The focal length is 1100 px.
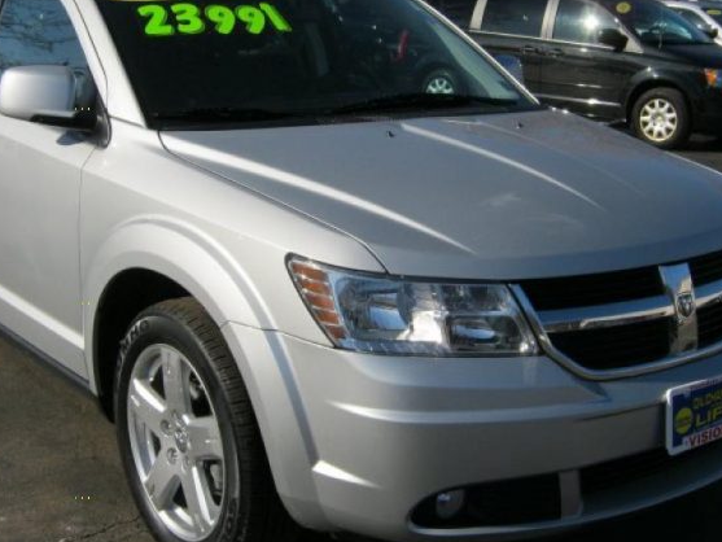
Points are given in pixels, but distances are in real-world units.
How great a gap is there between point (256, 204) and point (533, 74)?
1033 centimetres

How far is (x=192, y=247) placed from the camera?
2.95 metres

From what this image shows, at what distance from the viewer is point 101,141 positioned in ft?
11.3

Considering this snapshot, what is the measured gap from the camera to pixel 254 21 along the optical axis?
12.9 feet

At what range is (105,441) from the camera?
407cm

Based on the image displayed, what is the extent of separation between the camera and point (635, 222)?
9.53ft

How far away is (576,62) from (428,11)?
821cm

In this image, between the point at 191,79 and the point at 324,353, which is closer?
the point at 324,353

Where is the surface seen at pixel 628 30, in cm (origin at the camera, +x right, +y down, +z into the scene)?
(300, -270, 1241)

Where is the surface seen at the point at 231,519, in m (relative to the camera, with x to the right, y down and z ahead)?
(-0.34, 0.65, 2.88)

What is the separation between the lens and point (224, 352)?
2.83 meters

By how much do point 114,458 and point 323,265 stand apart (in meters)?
1.65

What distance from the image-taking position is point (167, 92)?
3.53 m

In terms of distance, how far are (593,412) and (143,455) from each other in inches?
54.4

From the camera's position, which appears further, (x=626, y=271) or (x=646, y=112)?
(x=646, y=112)

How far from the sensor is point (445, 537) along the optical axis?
8.67 feet

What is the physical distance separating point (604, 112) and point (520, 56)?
45.1 inches

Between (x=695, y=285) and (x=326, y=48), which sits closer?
(x=695, y=285)

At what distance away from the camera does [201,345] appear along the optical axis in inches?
113

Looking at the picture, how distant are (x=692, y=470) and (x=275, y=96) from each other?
5.81ft

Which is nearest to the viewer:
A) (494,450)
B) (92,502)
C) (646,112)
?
(494,450)

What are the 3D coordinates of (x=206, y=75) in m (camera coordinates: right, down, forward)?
(-0.51, -0.65, 3.64)

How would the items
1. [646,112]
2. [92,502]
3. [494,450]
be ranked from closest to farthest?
1. [494,450]
2. [92,502]
3. [646,112]
